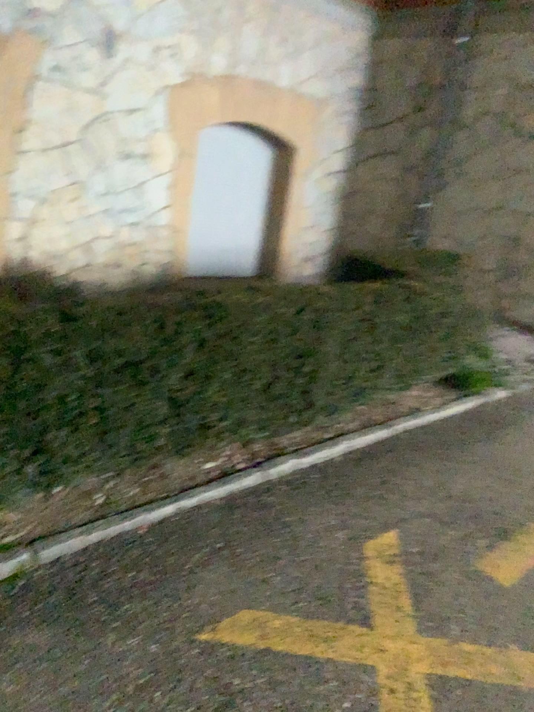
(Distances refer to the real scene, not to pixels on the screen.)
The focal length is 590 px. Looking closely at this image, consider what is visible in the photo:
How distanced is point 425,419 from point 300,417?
1154 mm

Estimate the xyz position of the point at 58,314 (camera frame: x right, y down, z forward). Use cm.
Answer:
(-72, -12, 205)

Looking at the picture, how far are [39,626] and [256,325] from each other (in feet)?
4.42

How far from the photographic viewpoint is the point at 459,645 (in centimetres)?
190

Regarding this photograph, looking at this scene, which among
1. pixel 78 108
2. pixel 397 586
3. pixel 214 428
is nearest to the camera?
pixel 397 586

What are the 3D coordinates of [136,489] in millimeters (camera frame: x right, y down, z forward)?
(-532, 579, 2412)

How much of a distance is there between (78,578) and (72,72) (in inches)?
160

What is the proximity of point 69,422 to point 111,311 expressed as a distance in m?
0.43

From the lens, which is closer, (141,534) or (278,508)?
(141,534)

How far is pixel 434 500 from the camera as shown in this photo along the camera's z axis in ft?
9.00

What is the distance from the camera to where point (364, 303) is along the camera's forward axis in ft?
9.62

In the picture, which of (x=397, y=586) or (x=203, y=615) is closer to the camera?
(x=203, y=615)

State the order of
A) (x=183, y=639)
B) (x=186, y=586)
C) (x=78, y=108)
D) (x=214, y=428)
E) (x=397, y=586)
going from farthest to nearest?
(x=78, y=108) → (x=214, y=428) → (x=397, y=586) → (x=186, y=586) → (x=183, y=639)

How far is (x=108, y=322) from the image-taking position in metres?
2.08

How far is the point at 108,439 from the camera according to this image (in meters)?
2.11

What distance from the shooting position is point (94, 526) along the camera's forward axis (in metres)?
2.18

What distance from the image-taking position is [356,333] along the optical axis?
114 inches

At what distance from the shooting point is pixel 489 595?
2.16m

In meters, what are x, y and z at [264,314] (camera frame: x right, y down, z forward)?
(-0.01, -0.15, 2.54)

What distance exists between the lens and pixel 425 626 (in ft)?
6.48

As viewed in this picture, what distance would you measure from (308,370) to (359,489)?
1.98 ft

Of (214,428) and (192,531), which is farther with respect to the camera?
(214,428)

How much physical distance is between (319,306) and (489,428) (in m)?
1.59
